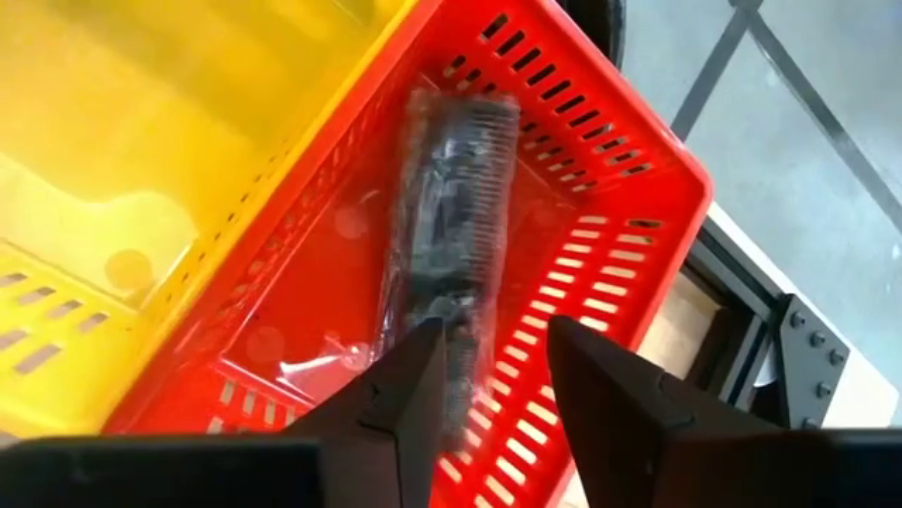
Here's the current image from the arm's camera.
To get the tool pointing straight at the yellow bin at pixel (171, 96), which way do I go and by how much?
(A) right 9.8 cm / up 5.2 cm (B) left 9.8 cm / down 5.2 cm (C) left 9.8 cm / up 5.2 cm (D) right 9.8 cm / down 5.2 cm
(C)
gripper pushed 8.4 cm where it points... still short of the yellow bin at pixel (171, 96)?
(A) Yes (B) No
(B)
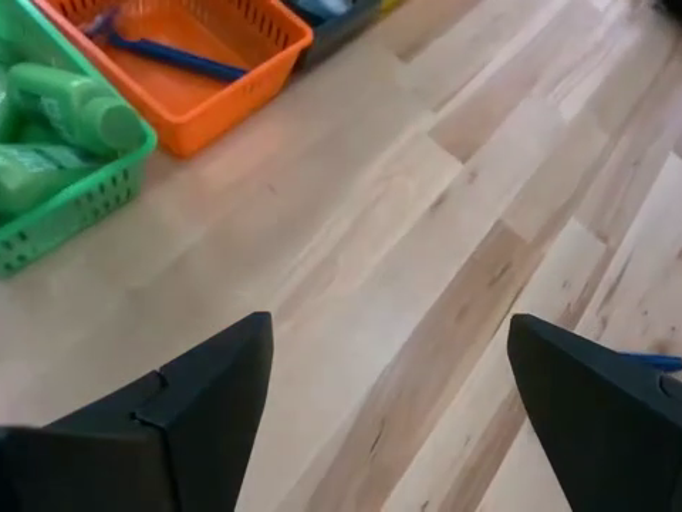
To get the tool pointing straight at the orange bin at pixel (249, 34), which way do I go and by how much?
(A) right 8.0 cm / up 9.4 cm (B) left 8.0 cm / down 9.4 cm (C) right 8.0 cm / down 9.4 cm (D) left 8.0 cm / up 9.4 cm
(D)
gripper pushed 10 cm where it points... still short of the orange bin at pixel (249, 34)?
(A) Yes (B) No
(A)
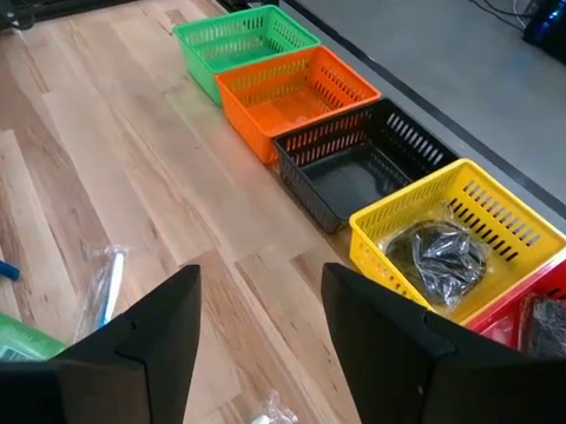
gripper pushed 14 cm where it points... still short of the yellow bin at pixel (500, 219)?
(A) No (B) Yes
(B)
